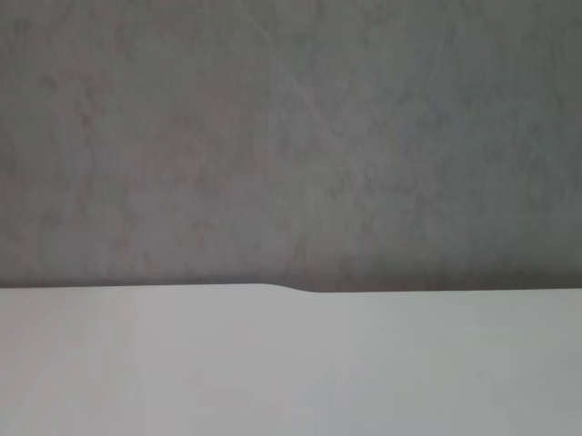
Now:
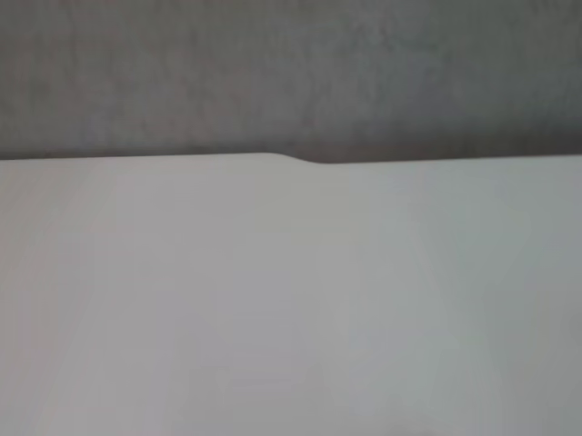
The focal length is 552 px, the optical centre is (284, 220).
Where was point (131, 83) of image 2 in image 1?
[140, 213]
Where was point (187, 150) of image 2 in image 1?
[185, 280]
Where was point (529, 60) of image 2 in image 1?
[489, 203]
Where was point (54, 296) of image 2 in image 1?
[66, 402]
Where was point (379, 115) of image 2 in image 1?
[364, 249]
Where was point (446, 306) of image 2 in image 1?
[465, 404]
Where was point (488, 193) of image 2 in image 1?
[474, 315]
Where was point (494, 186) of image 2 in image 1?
[477, 309]
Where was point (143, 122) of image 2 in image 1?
[146, 251]
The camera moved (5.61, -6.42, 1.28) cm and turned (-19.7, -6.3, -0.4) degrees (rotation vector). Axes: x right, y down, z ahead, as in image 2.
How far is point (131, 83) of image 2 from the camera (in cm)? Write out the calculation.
Same point in image 1: (140, 213)
Lens distortion: small
Corrected for the turn = (140, 213) rotated by (19.7, 6.3, 0.4) degrees = (197, 16)
Shift in y = 16 - 83 = -67 px
Pixels from centre = 16 - 220 = -204 px
Depth = (focal length * move down - pixels from centre * move ahead) / shift = (552 * (-6.42) - (-204) * 1.28) / (-67) = (-3543.84 - (-261.12)) / (-67) = -3282.72 / (-67) = 49.0 cm
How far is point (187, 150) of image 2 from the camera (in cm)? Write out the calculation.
Same point in image 1: (185, 280)
Lens distortion: small
Corrected for the turn = (185, 280) rotated by (19.7, 6.3, 0.4) degrees = (246, 87)
Shift in y = 87 - 150 = -63 px
Pixels from centre = 87 - 220 = -133 px
Depth = (focal length * move down - pixels from centre * move ahead) / shift = (552 * (-6.42) - (-133) * 1.28) / (-63) = (-3543.84 - (-170.24)) / (-63) = -3373.6 / (-63) = 53.5 cm
